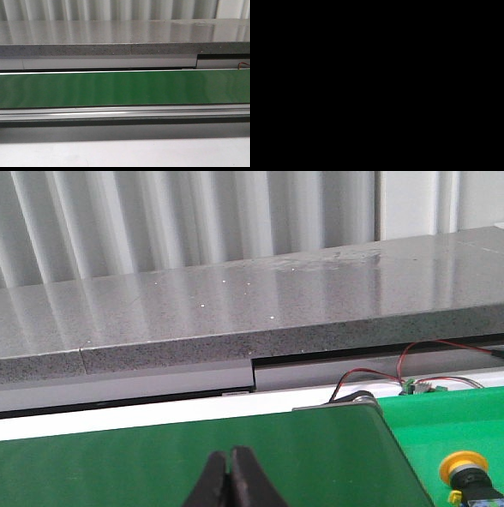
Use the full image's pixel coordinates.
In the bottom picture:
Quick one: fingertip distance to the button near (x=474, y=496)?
Around 11.2in
